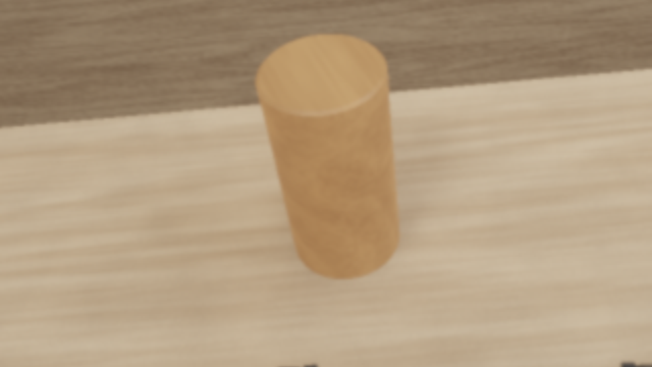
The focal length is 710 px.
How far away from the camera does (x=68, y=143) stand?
0.253 metres

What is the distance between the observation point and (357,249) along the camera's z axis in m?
0.189

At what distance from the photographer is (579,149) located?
0.221 meters

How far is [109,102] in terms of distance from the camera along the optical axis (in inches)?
28.08

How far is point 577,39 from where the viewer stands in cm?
65.5

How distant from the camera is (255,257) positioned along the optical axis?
20.8cm

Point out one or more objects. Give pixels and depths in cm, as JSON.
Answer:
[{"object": "cylinder", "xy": [333, 151], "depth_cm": 16.2}]

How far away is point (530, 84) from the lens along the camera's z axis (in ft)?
0.805
